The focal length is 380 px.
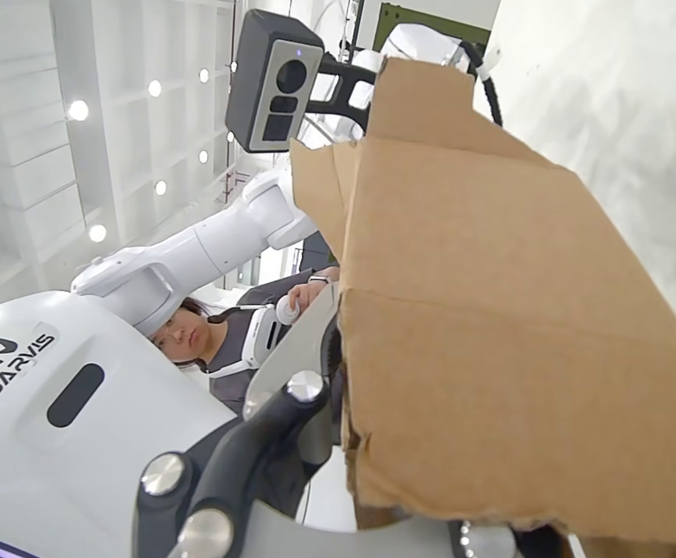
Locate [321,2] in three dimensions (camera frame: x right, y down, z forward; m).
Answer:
(-0.271, -4.171, 5.495)

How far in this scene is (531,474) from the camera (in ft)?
0.19

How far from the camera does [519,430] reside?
0.06 m

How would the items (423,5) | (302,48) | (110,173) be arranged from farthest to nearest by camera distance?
(110,173)
(423,5)
(302,48)

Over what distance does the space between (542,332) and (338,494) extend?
0.42 metres

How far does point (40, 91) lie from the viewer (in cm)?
421.8

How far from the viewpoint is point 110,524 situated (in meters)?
0.33

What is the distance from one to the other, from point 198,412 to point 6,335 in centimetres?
19.9

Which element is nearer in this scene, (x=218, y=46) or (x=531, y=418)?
(x=531, y=418)

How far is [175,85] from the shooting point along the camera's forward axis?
568.4 cm

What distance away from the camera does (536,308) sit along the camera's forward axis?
78mm

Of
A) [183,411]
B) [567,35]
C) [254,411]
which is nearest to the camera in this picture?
[254,411]

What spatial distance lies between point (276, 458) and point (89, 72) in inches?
226.35

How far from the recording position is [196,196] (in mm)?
6642

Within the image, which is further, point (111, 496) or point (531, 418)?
point (111, 496)

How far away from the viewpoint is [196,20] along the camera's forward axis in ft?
18.75

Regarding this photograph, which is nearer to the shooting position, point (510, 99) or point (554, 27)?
point (554, 27)

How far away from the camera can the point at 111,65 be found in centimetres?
460.0

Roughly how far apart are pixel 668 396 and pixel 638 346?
0.036 feet

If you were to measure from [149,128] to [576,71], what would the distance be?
242.63 inches

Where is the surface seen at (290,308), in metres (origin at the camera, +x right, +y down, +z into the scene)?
(-0.122, 0.074, 0.971)

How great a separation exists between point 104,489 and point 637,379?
41.6cm

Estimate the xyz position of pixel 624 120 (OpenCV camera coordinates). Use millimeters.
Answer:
(199, -111, 236)
